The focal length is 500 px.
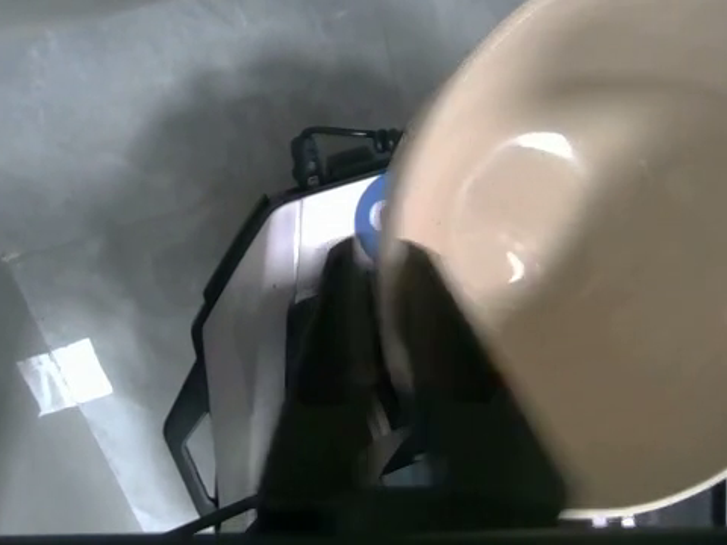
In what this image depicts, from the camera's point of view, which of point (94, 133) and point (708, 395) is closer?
point (708, 395)

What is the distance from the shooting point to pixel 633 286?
0.162 metres

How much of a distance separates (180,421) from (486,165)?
1.656 ft

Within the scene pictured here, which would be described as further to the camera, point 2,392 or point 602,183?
point 2,392

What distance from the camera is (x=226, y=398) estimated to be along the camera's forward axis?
530 millimetres

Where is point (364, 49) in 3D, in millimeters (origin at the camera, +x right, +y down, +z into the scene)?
(1, -295, 652)

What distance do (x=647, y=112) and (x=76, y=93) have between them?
2.077 feet

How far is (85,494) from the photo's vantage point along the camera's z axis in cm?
66.4

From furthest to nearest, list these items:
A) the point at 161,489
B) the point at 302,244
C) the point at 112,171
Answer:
the point at 161,489 > the point at 112,171 > the point at 302,244

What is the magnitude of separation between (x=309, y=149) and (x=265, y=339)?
198 mm

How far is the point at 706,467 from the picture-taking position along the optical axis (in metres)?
0.135

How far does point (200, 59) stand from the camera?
603mm

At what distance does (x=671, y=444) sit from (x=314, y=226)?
36.8cm

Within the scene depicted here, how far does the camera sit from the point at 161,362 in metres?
0.735

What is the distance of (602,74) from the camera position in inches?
5.38

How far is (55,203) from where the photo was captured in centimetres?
61.2

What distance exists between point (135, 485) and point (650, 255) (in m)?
0.868

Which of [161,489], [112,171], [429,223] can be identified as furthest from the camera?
[161,489]

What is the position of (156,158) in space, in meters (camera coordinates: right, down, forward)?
(-0.268, -0.148, 0.626)

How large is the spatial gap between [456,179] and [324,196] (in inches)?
12.89

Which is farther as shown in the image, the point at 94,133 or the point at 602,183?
the point at 94,133

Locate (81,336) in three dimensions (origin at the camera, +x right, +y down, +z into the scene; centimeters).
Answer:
(-40.4, 9.2, 68.2)

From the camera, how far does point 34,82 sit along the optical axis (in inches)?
22.12
